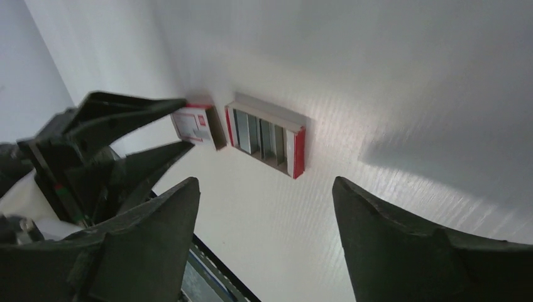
### I want to know the distance between the gripper fingertips and the box located at column 265, row 126. Give it in millimeters. No need to be exact.
approx. 51 mm

